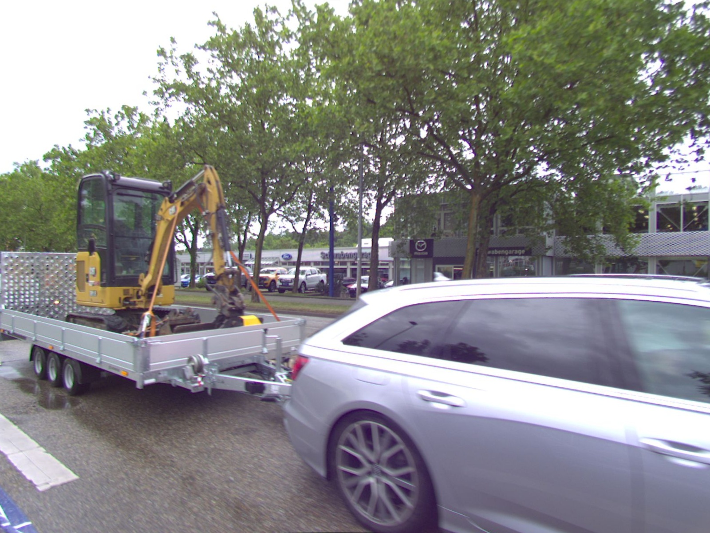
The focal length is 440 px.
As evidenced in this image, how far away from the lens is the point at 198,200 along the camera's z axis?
4.88m

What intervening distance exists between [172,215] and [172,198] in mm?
207

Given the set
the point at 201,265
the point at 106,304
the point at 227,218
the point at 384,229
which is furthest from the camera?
the point at 384,229

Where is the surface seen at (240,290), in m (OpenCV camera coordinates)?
(-1.26, 0.26, 4.81)

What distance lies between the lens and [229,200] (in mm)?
5047

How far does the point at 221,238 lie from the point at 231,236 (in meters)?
0.16

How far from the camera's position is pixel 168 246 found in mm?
5714

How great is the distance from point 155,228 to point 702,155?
1500cm

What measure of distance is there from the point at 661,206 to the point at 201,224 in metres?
26.6

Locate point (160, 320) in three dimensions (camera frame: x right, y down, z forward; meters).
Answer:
(-2.79, 0.75, 6.23)

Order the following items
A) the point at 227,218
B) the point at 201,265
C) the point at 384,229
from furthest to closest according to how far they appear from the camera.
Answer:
the point at 384,229 → the point at 227,218 → the point at 201,265

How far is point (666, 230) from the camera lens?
78.6ft

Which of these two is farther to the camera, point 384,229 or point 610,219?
point 384,229

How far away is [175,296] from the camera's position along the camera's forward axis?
6.64 m

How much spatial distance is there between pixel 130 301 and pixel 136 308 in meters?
0.21

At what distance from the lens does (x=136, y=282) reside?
5.92m

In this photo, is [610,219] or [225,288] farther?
[610,219]

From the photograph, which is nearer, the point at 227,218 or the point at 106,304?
the point at 227,218

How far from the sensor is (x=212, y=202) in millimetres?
4910

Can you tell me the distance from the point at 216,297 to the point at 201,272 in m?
0.33

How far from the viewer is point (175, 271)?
6439 mm

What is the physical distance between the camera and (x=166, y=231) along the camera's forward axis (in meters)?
5.57

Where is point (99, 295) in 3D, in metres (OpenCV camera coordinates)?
(-3.48, 0.38, 5.88)
